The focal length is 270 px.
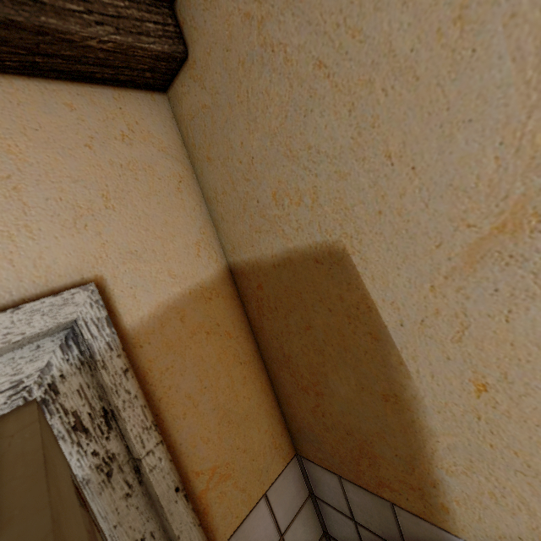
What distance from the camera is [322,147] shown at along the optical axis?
553mm

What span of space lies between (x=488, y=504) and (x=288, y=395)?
54 cm

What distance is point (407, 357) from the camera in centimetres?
58

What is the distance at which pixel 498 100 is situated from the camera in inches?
14.3

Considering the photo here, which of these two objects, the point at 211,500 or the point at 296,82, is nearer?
the point at 296,82

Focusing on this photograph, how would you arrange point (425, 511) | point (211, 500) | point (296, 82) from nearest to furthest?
point (296, 82) → point (425, 511) → point (211, 500)

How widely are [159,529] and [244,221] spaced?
835 millimetres

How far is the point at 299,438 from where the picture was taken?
0.98 m

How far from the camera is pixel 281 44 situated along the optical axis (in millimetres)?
541

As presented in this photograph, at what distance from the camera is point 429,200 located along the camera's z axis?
0.46 metres

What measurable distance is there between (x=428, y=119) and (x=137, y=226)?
27.6 inches

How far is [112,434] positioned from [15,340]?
310 mm

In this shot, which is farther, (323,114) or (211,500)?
(211,500)

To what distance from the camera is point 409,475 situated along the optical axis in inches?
27.0

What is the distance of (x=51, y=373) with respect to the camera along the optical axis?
0.58 m

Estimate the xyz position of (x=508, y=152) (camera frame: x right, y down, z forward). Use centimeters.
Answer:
(33, -16, 37)

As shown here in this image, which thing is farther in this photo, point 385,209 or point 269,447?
point 269,447

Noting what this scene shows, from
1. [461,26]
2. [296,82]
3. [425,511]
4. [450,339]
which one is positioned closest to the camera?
[461,26]

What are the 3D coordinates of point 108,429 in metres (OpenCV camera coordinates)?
(-0.38, 0.38, 0.64)

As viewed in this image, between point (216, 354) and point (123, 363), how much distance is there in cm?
29

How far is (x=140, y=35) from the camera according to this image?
2.09 feet

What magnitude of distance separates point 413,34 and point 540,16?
14 cm

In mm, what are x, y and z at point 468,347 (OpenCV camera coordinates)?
(359, 138, 490)
